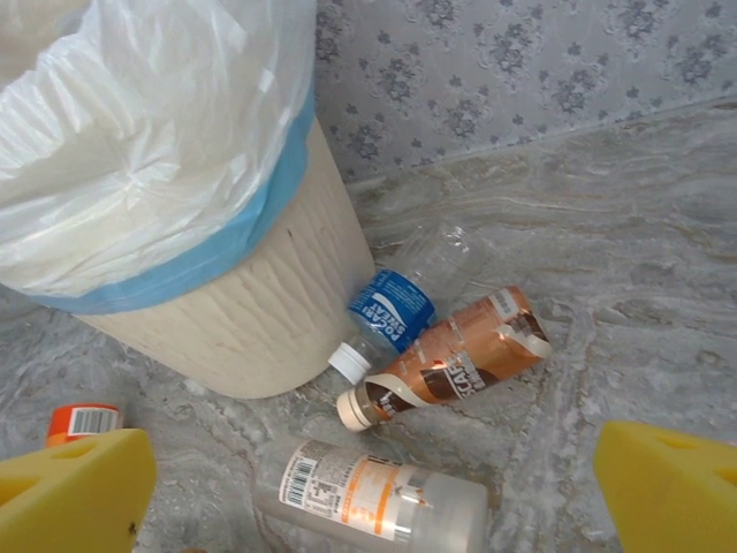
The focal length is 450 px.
Vertical direction in the photo, the brown bottle seen at (461, 358) to the orange-labelled bottle seen at (403, 512): down.
to line up with the gripper, the brown bottle seen at (461, 358) should go in the frame to the left.
From the camera's view, the hand is located, with respect to the orange-labelled bottle seen at (403, 512), on the left.
Horizontal side of the blue bottle seen at (392, 310) where the fingertips appear: left
